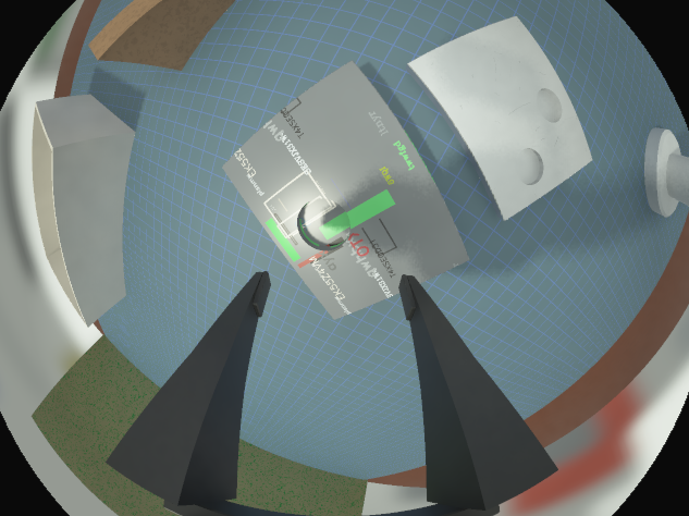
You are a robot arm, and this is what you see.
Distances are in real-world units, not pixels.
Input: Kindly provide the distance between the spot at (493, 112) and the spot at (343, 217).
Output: About 110 mm
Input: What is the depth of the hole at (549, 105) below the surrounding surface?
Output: About 5 mm
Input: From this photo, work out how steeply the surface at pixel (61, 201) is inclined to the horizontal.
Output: About 90 degrees
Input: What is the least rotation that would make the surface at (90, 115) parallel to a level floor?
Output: About 90 degrees
